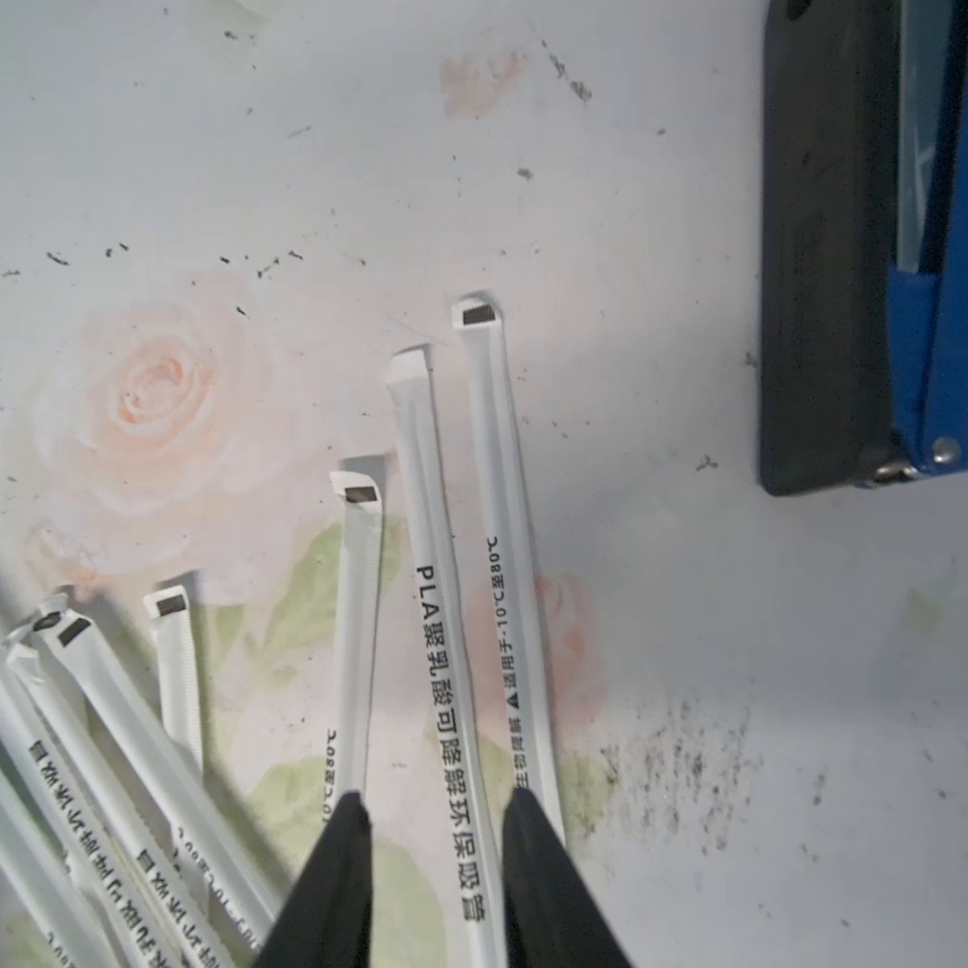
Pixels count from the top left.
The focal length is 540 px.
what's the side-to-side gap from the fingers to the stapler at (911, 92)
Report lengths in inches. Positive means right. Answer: 4.9
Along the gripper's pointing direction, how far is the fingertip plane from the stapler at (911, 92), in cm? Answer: 10.8
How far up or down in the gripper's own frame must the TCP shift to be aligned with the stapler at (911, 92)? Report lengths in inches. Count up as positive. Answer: 4.5
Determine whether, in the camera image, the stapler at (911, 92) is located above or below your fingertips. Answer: above
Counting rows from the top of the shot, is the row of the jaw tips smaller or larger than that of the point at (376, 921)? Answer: smaller
